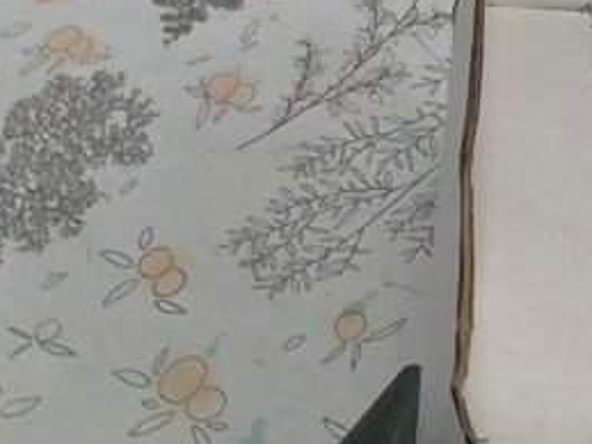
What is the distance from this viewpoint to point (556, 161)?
0.131 metres

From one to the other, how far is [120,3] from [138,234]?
0.092 metres

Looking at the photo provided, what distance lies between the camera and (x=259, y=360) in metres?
0.253

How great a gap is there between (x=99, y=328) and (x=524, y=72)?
164 mm

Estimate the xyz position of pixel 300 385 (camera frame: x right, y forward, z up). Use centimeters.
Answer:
(0.2, 24.5, -4.0)

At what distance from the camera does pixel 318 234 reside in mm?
269

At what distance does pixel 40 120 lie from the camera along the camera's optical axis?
320 mm

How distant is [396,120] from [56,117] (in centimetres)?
10.4

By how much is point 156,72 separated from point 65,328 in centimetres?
8.7

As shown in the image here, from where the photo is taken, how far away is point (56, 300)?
28.1 centimetres

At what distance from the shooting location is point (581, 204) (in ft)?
0.417

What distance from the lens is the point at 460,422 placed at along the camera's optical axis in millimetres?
110

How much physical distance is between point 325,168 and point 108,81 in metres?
0.080

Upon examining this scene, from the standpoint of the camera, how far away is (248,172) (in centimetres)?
28.7

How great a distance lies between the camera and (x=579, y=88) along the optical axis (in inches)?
5.41

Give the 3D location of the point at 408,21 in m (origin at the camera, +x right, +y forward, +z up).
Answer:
(0.035, 0.302, 0.061)

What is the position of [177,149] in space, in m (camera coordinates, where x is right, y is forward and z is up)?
(-0.031, 0.299, 0.020)
